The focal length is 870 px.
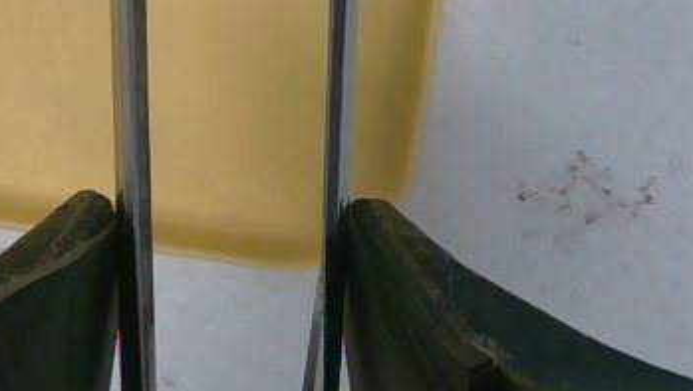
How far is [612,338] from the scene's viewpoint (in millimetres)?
263

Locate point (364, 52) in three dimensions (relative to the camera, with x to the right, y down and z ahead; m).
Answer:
(0.005, -0.039, 0.236)

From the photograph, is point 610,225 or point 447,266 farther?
point 610,225

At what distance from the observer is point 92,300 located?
4.58 inches

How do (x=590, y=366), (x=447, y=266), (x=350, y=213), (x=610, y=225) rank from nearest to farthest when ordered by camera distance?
1. (x=590, y=366)
2. (x=447, y=266)
3. (x=350, y=213)
4. (x=610, y=225)

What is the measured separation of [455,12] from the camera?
23.7 cm

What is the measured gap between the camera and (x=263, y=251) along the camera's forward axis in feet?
0.809

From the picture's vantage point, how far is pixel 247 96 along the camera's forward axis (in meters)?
0.238

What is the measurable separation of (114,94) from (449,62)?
94mm

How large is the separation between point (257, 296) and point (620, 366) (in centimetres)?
18.2

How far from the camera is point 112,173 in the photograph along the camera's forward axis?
24.2 centimetres

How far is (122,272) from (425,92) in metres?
0.121

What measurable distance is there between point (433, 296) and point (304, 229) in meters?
0.151

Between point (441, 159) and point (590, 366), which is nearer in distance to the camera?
point (590, 366)

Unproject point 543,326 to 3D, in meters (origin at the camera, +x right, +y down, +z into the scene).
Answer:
(0.020, 0.013, 0.092)

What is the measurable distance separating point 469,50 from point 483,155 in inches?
1.18

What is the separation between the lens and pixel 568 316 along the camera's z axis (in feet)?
0.856

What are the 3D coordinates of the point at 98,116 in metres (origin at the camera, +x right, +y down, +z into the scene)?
(-0.070, -0.022, 0.237)

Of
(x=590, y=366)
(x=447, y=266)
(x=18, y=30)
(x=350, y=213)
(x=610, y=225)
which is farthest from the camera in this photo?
(x=610, y=225)

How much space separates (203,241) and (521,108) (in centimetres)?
9.6

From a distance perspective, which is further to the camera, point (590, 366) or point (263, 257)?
point (263, 257)

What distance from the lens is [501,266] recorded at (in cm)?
25.6

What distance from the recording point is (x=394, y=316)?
101mm
